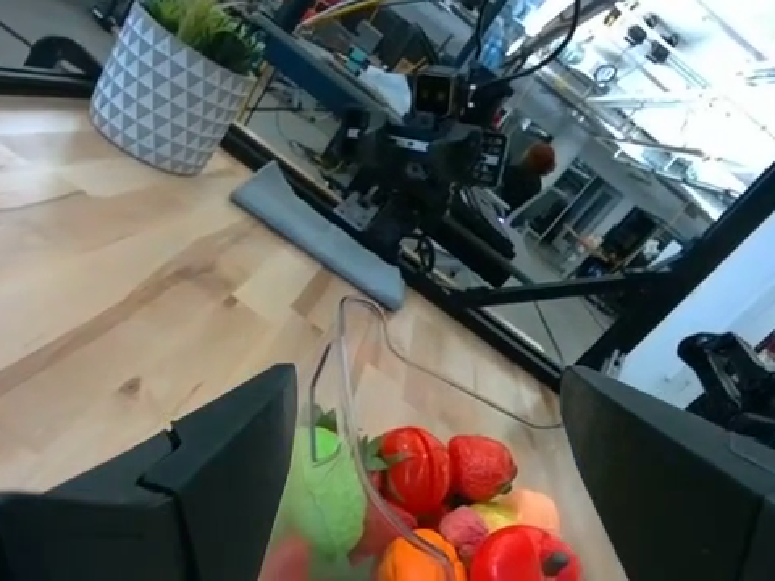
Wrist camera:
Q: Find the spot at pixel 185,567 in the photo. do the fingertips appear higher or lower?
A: Higher.
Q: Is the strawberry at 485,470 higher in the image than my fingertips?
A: No.
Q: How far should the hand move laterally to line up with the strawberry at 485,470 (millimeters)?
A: Right by 50mm.
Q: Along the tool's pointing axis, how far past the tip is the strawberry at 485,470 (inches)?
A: About 6.4in.
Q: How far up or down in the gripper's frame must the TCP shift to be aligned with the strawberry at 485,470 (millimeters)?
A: Down by 149mm.
